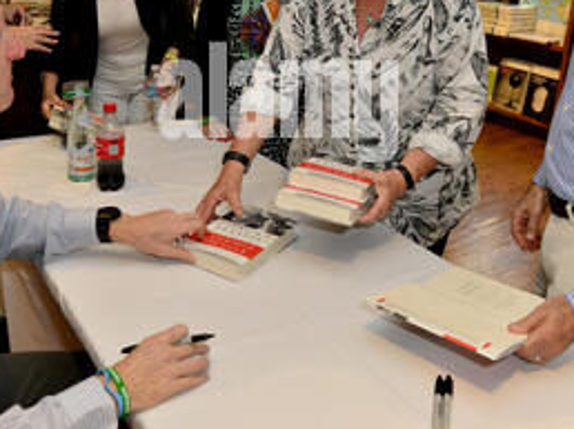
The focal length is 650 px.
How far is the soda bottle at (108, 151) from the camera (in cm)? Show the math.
Edge pixels: (109, 100), (110, 191)
Actual span ≈ 25.6 cm
Apparent span = √((110 − 109)² + (191 − 100)²) = 91 px
Distance from the camera = focal length × actual span / apparent span = 650 × 25.6 / 91 = 182.9 cm
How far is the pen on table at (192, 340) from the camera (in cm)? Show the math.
Edge pixels: (120, 350), (215, 335)
Actual span ≈ 17.0 cm
Apparent span = √((215 − 120)² + (350 − 335)²) = 96 px
Distance from the camera = focal length × actual span / apparent span = 650 × 17.0 / 96 = 115.1 cm
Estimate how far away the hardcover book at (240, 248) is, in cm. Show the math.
Edge pixels: (201, 267), (277, 213)
Actual span ≈ 21.4 cm
Apparent span = √((277 − 201)² + (267 − 213)²) = 93 px
Distance from the camera = focal length × actual span / apparent span = 650 × 21.4 / 93 = 149.6 cm
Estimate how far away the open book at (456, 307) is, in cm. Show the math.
Edge pixels: (383, 290), (516, 350)
Actual span ≈ 26.2 cm
Apparent span = √((516 − 383)² + (350 − 290)²) = 146 px
Distance from the camera = focal length × actual span / apparent span = 650 × 26.2 / 146 = 116.6 cm
